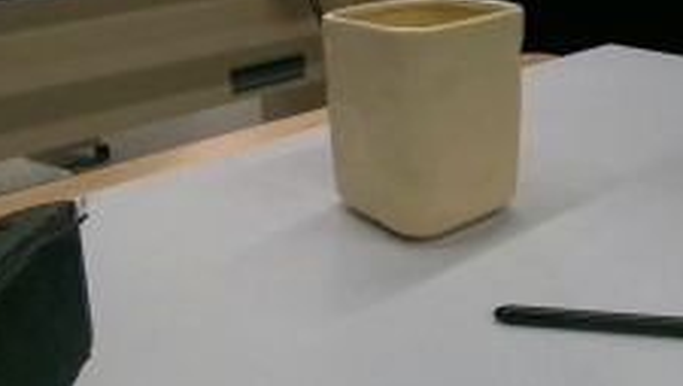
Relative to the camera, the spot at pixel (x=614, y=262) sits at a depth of 0.31 meters.
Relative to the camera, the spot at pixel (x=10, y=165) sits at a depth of 1.83 meters.
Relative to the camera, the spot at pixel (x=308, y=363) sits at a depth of 0.26 meters.
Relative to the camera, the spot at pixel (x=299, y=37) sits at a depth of 1.67 meters.
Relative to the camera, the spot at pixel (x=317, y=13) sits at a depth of 1.66 meters.
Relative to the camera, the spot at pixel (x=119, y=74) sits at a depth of 1.45 meters.
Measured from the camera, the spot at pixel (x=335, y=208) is 0.38 meters away.
